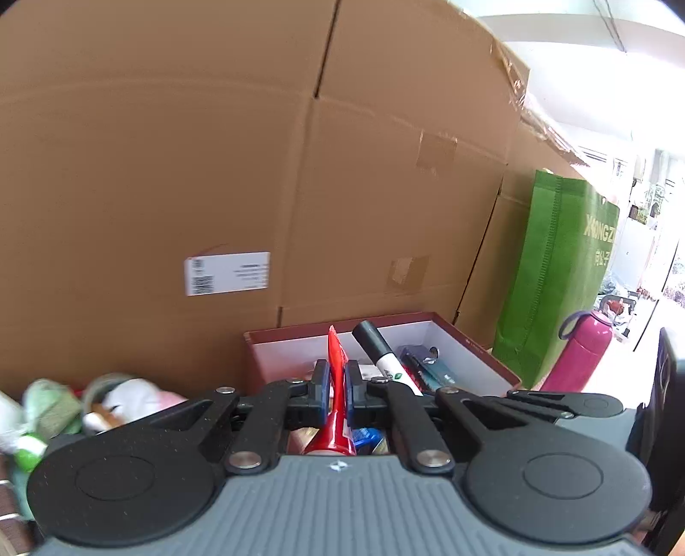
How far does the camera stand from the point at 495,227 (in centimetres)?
46.7

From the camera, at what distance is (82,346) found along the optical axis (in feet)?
0.79

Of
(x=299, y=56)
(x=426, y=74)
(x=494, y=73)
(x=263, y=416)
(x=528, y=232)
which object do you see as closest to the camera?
(x=263, y=416)

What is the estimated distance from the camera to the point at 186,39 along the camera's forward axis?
0.536ft

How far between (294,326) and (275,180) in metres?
0.17

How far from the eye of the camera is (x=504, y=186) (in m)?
0.43

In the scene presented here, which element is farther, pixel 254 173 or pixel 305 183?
pixel 305 183

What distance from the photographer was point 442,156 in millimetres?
342

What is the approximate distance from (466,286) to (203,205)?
0.43 meters

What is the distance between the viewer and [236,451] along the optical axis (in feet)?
0.20

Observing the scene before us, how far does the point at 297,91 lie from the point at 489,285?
47.1 cm

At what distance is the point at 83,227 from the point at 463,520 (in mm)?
296

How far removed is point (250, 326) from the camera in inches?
13.02

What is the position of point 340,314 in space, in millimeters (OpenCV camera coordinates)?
(4, 28, 390)

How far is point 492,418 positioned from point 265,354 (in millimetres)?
304

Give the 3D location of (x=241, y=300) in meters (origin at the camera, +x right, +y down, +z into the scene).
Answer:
(-0.097, 0.009, 0.310)

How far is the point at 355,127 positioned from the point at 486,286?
397 millimetres

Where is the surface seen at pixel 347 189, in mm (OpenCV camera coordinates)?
(10, -102, 305)

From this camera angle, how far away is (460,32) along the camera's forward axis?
0.26m

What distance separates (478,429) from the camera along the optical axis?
6.8 centimetres

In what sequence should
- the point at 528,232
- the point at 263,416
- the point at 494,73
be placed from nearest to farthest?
the point at 263,416 → the point at 494,73 → the point at 528,232

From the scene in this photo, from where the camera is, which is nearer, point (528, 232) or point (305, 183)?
point (305, 183)
